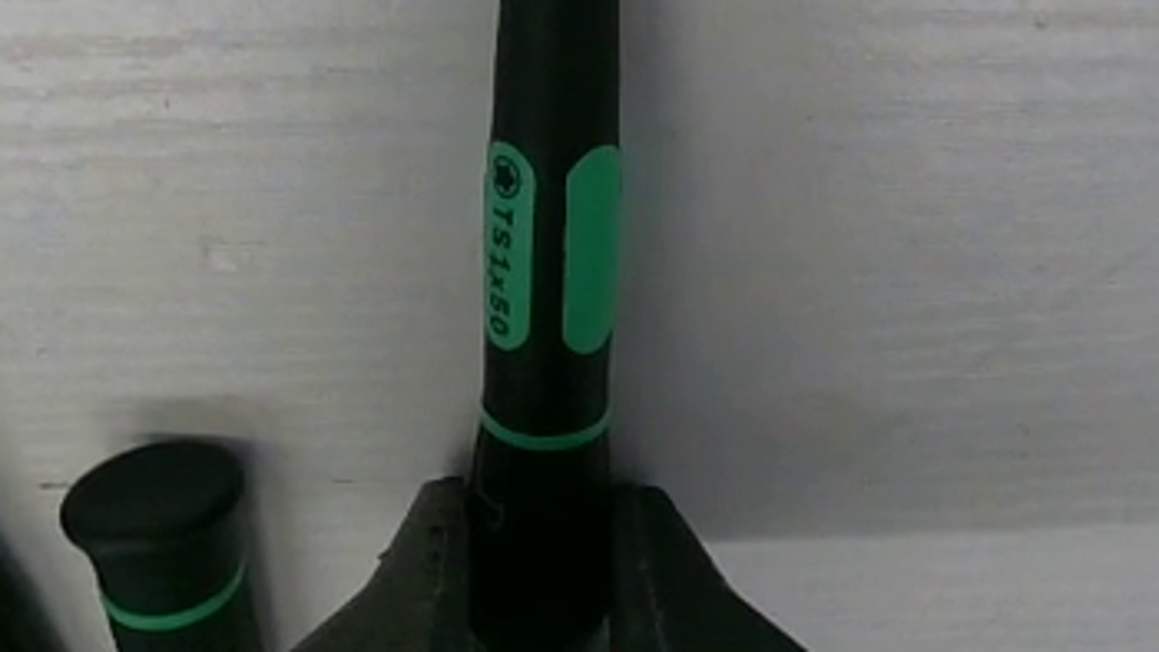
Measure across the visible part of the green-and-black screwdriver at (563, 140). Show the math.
Real span ≈ 1.1 cm
Edges: (492, 139), (617, 141)
Apparent span = √((617 - 492)² + (141 - 139)²) = 125 px
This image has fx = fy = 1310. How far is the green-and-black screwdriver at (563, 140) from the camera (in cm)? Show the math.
Depth = focal length × real span / apparent span = 1310 × 1.1 / 125 = 11.5 cm
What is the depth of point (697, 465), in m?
0.143
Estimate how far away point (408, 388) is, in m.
0.141
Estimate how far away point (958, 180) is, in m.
0.122
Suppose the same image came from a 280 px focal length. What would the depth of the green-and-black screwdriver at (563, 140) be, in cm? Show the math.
Depth = focal length × real span / apparent span = 280 × 1.1 / 125 = 2.5 cm
